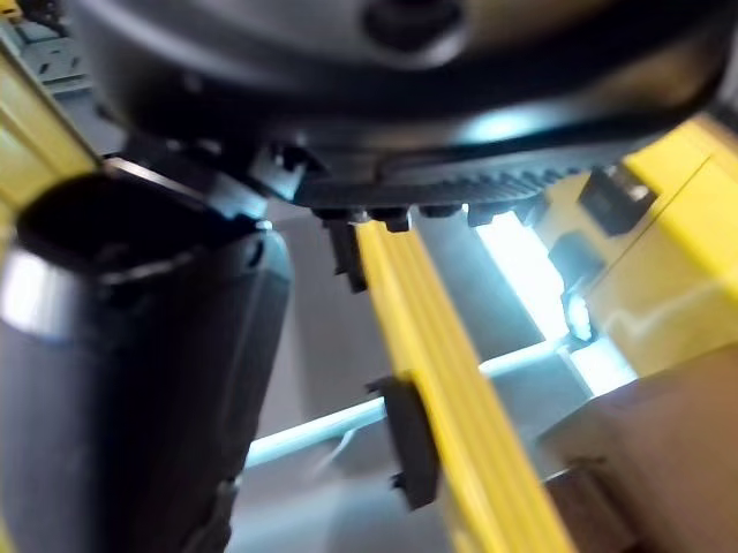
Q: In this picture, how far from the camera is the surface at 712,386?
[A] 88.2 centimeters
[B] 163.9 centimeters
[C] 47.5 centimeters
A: [C] 47.5 centimeters
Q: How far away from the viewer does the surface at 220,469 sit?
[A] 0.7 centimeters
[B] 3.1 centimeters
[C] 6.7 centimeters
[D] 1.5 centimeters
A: [C] 6.7 centimeters
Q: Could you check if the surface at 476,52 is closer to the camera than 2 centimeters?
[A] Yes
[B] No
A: [B] No
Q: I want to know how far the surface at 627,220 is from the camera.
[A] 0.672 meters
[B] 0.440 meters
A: [A] 0.672 meters
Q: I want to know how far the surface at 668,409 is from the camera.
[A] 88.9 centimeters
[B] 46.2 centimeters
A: [B] 46.2 centimeters
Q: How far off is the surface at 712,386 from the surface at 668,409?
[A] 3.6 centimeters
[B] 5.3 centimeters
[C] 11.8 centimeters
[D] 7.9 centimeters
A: [D] 7.9 centimeters
